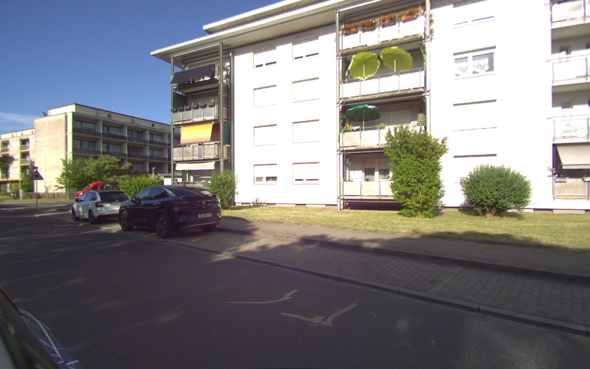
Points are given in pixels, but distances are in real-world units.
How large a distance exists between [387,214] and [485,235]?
760cm

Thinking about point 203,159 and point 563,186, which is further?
point 203,159

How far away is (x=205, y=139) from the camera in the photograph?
73.3 ft

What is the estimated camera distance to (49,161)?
151 feet

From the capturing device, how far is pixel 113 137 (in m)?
49.3

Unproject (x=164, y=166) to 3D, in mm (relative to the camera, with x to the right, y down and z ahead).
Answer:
(-24182, -3148, 59066)

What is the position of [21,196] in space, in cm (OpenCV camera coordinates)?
(-3546, 167, 4050)

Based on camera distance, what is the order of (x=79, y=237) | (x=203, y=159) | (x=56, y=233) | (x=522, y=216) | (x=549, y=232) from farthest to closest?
(x=203, y=159) > (x=522, y=216) > (x=56, y=233) > (x=79, y=237) > (x=549, y=232)

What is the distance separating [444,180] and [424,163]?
1097mm

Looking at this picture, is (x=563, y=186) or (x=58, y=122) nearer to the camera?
(x=563, y=186)

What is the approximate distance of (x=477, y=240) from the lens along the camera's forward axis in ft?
23.6

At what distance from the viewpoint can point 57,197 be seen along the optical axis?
4060 centimetres

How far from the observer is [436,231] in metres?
8.28

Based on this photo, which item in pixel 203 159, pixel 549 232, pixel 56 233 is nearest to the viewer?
pixel 549 232

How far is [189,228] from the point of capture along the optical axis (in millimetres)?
9169

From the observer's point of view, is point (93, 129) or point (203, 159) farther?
point (93, 129)

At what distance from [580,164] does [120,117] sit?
5737 cm

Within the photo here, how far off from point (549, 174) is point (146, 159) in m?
55.4

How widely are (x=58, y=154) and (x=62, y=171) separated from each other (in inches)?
107

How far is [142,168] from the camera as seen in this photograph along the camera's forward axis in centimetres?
5553

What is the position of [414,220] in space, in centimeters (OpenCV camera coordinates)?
(468, 134, 1158)

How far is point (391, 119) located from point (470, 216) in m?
7.36

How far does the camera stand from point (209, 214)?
9.49m
